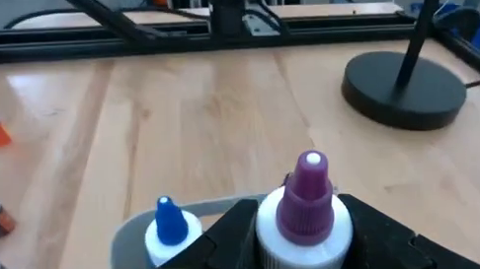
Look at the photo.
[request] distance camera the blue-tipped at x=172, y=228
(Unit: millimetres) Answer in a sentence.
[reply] In this image, the depth of the blue-tipped at x=172, y=228 is roughly 140 millimetres.
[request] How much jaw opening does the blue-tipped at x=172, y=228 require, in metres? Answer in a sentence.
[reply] The physical width of the blue-tipped at x=172, y=228 comes out to 0.012 metres.
